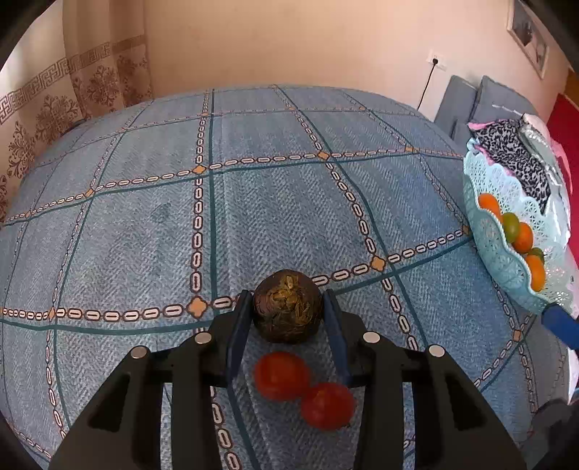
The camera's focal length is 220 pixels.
Q: How wide does the hand have to open to take the dark brown wrinkled round fruit in cm?
A: 3.5
Q: Compare the depth of the blue patterned bedspread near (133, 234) and the dark brown wrinkled round fruit; which is closer to the camera?
A: dark brown wrinkled round fruit
